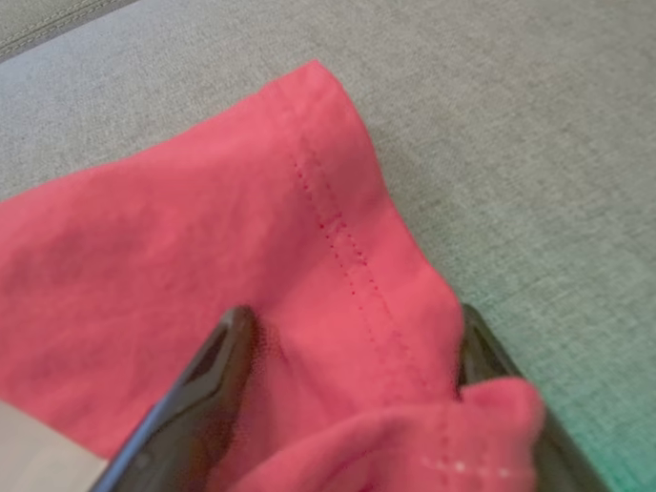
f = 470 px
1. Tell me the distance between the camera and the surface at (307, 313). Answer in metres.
Roughly 0.100 m
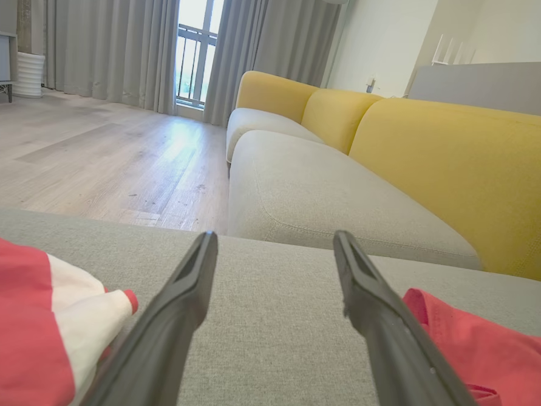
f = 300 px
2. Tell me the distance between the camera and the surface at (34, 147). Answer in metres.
Roughly 1.496 m
